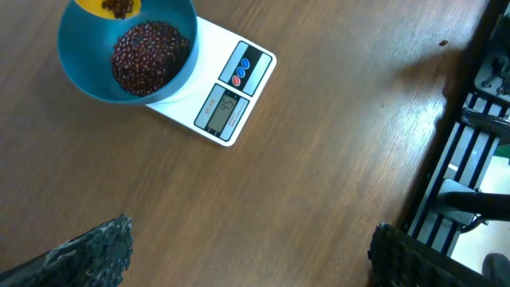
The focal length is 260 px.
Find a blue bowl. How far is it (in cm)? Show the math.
Position in the image: (89, 33)
Opposite edges: (58, 52), (198, 52)
Size in pixels = 198 - 58 = 140 px
True size ~ 16.5 cm
Distance from the camera = focal length * true size / size in pixels = 260 * 16.5 / 140 = 30.6 cm
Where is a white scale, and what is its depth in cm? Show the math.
Position in the image: (217, 96)
Opposite edges: (189, 127), (238, 35)
Size in pixels = sqrt((238 - 189)**2 + (127 - 35)**2) = 104 px
True size ~ 15.2 cm
Distance from the camera = focal length * true size / size in pixels = 260 * 15.2 / 104 = 38.0 cm
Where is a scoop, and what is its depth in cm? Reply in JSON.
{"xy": [107, 13], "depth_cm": 31.5}
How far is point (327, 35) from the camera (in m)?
0.397
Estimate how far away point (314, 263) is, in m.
0.351
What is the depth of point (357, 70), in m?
0.387
